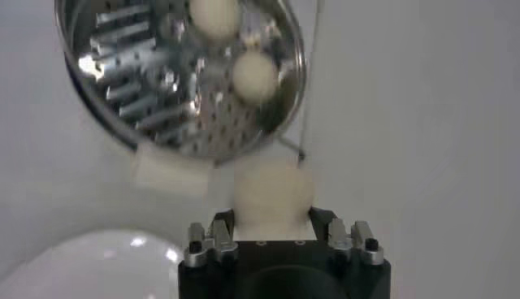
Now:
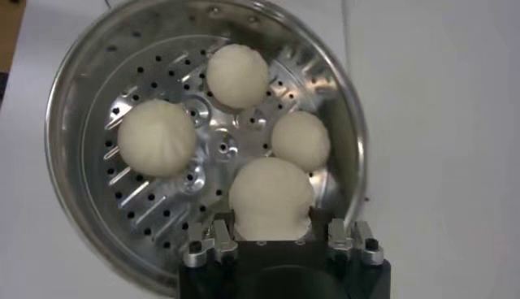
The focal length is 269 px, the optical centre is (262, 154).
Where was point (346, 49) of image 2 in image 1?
[313, 37]
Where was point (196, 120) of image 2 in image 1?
[174, 37]
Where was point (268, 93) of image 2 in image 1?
[237, 37]
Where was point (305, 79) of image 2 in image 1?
[269, 32]
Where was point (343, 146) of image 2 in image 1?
[286, 87]
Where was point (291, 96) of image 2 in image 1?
[255, 44]
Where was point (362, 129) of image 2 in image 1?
[303, 75]
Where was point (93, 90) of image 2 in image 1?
out of view
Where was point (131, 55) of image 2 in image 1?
out of view
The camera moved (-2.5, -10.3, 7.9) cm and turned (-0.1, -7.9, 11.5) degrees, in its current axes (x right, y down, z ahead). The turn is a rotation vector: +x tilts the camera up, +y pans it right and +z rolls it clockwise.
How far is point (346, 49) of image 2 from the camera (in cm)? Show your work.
Same point in image 1: (313, 37)
Lens distortion: small
Without the rotation = (313, 37) rotated by (0.1, 7.9, -11.5) degrees = (327, 21)
Disparity in y = 21 − 49 = -28 px
Pixels from centre = 21 − 154 = -133 px
Depth = (focal length × move down − pixels from centre × move ahead) / disparity = (269 × (-10.3) − (-133) × 7.9) / (-28) = (-2770.7 − (-1050.7)) / (-28) = -1720 / (-28) = 61.4 cm
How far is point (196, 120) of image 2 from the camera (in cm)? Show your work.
Same point in image 1: (174, 37)
Lens distortion: small
Without the rotation = (174, 37) rotated by (0.1, 7.9, -11.5) degrees = (193, 57)
Disparity in y = 57 − 120 = -63 px
Pixels from centre = 57 − 154 = -97 px
Depth = (focal length × move down − pixels from centre × move ahead) / disparity = (269 × (-10.3) − (-97) × 7.9) / (-63) = (-2770.7 − (-766.3)) / (-63) = -2004.4 / (-63) = 31.8 cm
